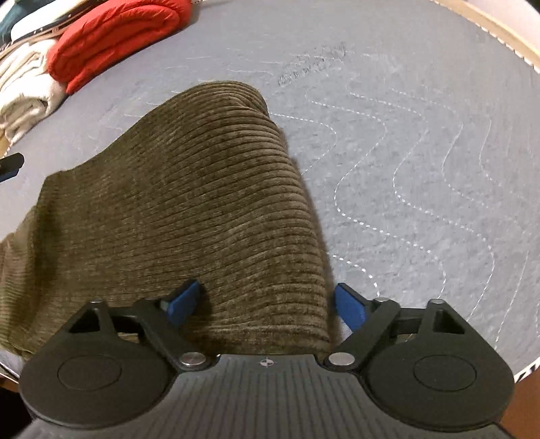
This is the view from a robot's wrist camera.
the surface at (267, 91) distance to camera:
28.7 cm
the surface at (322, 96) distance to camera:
25.2 cm
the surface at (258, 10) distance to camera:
54.4 cm
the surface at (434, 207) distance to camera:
16.8 cm
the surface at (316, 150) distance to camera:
21.7 cm
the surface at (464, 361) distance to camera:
4.5 cm
